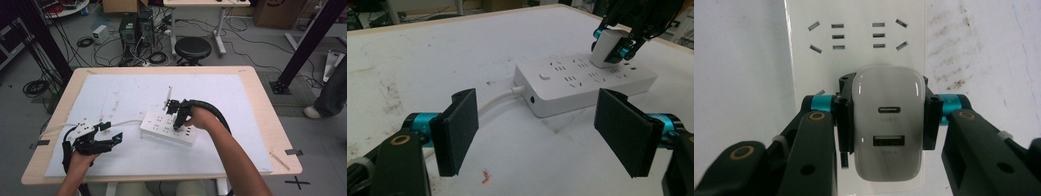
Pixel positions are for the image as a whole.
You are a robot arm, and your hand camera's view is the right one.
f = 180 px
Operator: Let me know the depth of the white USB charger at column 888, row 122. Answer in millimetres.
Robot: 83 mm.
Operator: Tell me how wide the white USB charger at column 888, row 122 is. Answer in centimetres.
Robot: 3.3 cm.
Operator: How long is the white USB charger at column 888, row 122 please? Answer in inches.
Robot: 2.3 in.
